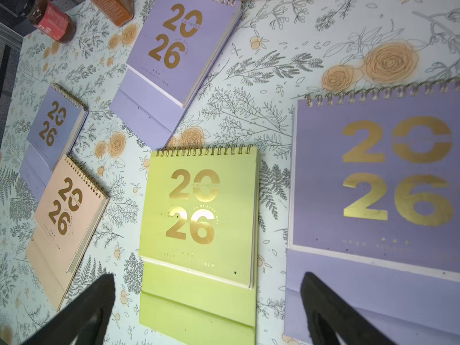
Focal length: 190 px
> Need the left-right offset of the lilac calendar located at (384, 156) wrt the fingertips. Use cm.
15.7 to the right
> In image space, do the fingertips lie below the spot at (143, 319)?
no
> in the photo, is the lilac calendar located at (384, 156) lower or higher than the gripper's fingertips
higher
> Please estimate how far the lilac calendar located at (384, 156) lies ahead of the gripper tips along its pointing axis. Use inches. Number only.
3.8
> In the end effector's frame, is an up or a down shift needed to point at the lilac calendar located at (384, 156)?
up
